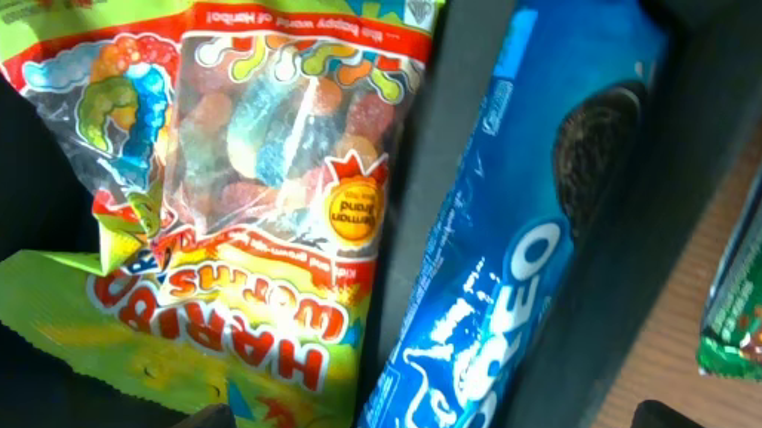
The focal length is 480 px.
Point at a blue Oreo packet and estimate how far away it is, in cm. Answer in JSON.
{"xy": [584, 45], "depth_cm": 11.6}
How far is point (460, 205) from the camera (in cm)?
13.8
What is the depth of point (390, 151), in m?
0.158
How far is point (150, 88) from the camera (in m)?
0.156
